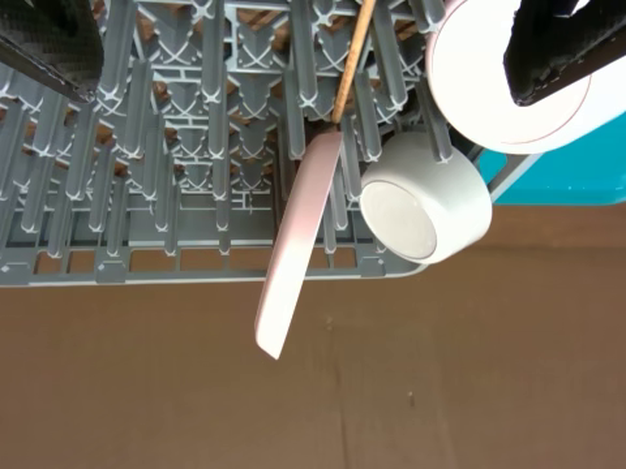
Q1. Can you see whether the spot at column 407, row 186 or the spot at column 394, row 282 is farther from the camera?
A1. the spot at column 394, row 282

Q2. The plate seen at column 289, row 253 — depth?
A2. about 260 mm

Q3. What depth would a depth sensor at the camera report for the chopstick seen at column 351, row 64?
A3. about 295 mm

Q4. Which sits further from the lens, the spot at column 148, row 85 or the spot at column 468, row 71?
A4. the spot at column 148, row 85

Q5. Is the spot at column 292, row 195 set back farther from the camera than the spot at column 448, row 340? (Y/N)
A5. N

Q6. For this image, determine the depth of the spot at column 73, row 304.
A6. about 540 mm

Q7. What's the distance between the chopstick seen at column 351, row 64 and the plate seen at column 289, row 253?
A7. about 141 mm

